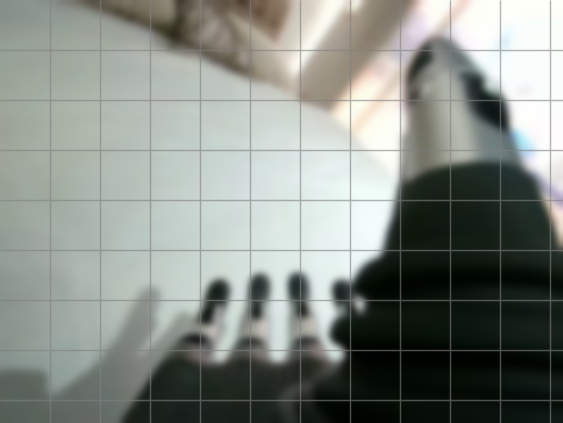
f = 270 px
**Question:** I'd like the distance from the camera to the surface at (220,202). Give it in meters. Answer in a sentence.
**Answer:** In camera coordinates, the surface at (220,202) has a depth of 0.360 m.

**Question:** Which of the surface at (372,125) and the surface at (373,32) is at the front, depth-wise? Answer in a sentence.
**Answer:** From the camera's viewpoint, the closer of the surface at (372,125) and the surface at (373,32) is the surface at (373,32).

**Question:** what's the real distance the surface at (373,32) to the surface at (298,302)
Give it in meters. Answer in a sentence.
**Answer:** A straight line from the surface at (373,32) to the surface at (298,302) would be 2.976 m long.

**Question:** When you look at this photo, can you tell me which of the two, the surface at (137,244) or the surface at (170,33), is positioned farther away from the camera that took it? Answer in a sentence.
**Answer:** Between the surface at (137,244) and the surface at (170,33), the greater distance from the camera belongs to the surface at (170,33).

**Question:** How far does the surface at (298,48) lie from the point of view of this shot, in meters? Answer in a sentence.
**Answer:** The surface at (298,48) appears at a camera distance of 2.500 m.

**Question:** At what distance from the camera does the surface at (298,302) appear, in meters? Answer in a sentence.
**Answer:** Relative to the camera, the surface at (298,302) sits at a depth of 0.155 m.

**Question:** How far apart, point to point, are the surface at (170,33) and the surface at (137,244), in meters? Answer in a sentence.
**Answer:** The direct distance between the surface at (170,33) and the surface at (137,244) works out to 0.945 m.

